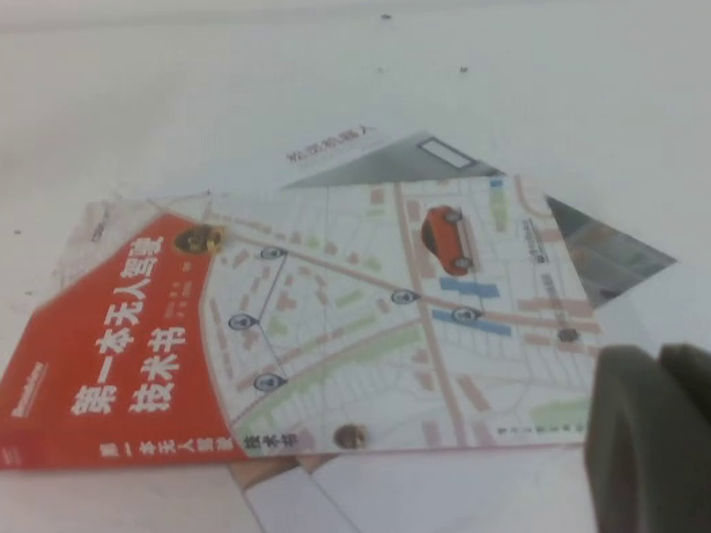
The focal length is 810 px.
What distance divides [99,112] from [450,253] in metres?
0.340

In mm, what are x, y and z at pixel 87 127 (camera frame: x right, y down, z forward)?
(-195, -101, 588)

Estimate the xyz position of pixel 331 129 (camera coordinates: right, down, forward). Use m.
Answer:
(-0.016, -0.095, 0.559)

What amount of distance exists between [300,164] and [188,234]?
126 mm

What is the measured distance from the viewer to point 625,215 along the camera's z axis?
445mm

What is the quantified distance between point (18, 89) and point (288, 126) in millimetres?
250

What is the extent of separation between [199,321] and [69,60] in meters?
0.444

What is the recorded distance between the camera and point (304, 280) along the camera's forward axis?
1.238 ft

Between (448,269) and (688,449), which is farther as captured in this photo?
(448,269)

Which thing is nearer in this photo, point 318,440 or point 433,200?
point 318,440

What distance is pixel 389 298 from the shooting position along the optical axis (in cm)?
36.4

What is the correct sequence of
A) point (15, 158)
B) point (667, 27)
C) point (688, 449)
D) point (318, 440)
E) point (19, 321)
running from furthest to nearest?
point (667, 27)
point (15, 158)
point (19, 321)
point (318, 440)
point (688, 449)

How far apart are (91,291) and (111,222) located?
5.9 cm

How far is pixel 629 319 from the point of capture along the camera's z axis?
1.222ft

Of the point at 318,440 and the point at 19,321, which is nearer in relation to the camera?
the point at 318,440

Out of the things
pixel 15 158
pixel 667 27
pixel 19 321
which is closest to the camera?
pixel 19 321

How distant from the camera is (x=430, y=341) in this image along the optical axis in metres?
0.340

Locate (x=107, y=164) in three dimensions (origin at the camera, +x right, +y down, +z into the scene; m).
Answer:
(-0.165, -0.068, 0.538)

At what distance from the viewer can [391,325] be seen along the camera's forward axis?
0.349 meters

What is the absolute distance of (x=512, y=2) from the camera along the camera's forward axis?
751mm

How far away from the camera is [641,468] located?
8.6 cm

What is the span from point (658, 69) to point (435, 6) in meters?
0.233

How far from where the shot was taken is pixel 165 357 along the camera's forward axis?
33.9 cm
